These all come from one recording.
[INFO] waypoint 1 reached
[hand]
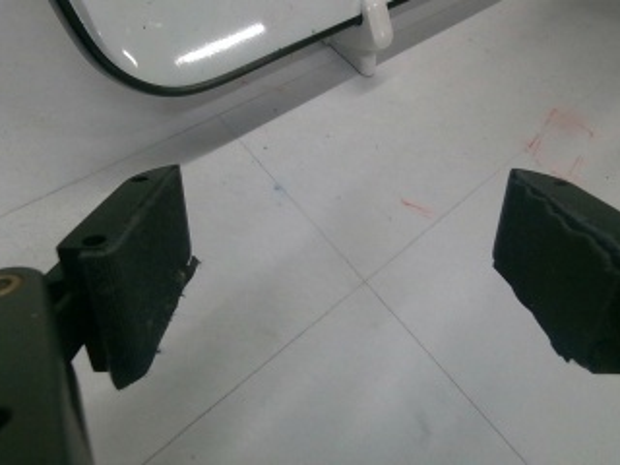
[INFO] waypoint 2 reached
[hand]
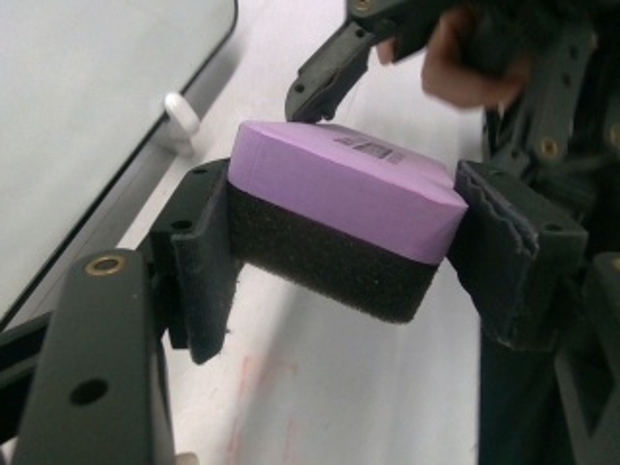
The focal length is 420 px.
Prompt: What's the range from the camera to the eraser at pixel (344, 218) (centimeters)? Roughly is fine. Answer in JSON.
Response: {"answer_cm": 9}

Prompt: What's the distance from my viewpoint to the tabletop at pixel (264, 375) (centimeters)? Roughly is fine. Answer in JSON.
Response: {"answer_cm": 18}

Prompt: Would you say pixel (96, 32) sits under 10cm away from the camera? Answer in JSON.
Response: {"answer": false}

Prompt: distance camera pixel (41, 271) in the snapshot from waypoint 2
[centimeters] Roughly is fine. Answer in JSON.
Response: {"answer_cm": 15}

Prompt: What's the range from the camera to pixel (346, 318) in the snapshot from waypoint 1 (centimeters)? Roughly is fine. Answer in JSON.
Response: {"answer_cm": 15}

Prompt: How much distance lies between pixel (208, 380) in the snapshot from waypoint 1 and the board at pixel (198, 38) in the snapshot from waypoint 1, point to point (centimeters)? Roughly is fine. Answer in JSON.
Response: {"answer_cm": 11}

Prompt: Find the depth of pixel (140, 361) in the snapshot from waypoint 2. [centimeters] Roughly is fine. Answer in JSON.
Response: {"answer_cm": 6}

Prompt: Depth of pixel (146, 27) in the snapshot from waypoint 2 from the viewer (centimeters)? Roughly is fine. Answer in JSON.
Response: {"answer_cm": 20}

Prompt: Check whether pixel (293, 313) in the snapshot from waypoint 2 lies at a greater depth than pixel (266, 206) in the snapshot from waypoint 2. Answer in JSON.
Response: {"answer": true}

